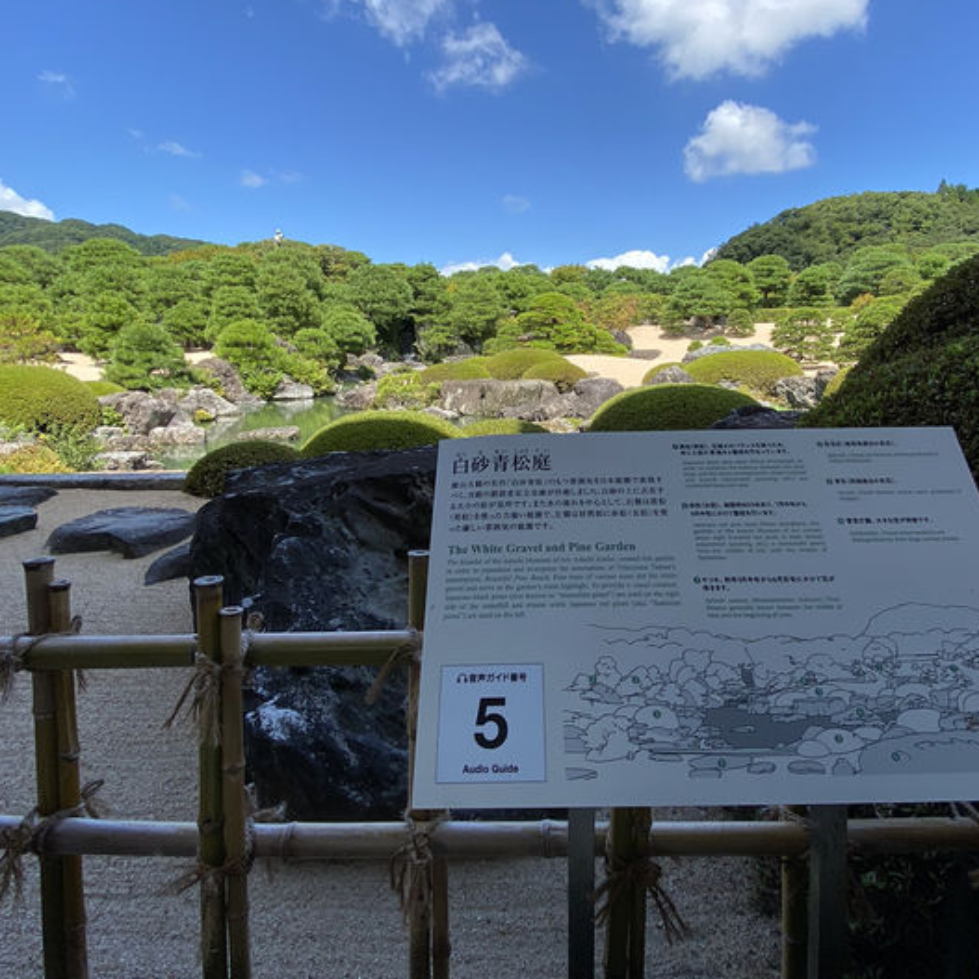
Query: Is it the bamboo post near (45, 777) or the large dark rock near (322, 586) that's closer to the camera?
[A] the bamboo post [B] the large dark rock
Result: [A] the bamboo post
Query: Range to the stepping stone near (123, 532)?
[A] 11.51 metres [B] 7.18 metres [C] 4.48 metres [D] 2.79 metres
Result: [C] 4.48 metres
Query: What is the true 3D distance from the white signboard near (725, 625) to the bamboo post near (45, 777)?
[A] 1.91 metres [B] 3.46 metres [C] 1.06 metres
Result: [C] 1.06 metres
